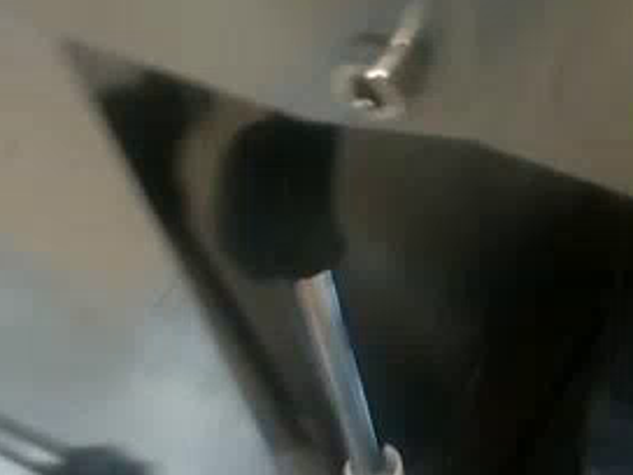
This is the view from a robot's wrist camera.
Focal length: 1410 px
Has the screw at (x=378, y=87) got more than 30 cm of space between it and the camera? (yes/no)
Answer:
no
In this picture, how far from the camera is point (x=473, y=78), in centimetres?
Answer:
16.3 cm
Can you tell me which is farther away, point (x=310, y=261) or point (x=1, y=296)?
Answer:
point (x=1, y=296)
Estimate depth: point (x=322, y=12). Report lengths in centimetres.
Answer:
16.9 cm
In terms of distance from the camera, by what margin does point (x=354, y=366) exceed point (x=245, y=57), in centimetres?
Answer:
8.3 cm
How far is point (x=115, y=408) from me, looking through this camera, in centimetres?
Answer:
31.8 cm
How long would a straight line from the screw at (x=378, y=87) to point (x=473, y=78) be, in centimetres?
Answer:
1.2 cm
